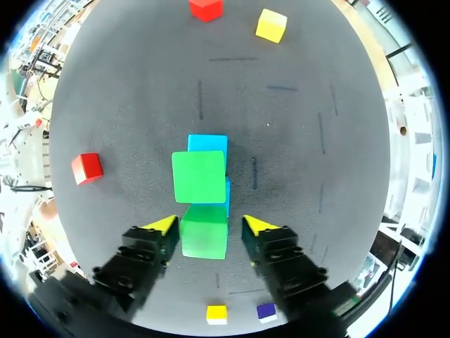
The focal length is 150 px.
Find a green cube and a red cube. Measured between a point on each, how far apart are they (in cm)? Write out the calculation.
Green cube: pixel (199, 170), depth ~ 8.1 cm
Red cube: pixel (88, 172), depth ~ 12.3 cm
Difference across the image ~ 13.6 cm
Depth difference = 12.3 - 8.1 = 4.2 cm
Distance = sqrt(difference across the image**2 + depth difference**2) = sqrt(13.6**2 + 4.2**2) = 14.2 cm
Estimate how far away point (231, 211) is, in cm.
14.2
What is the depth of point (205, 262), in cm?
15.0
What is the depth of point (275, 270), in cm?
5.0
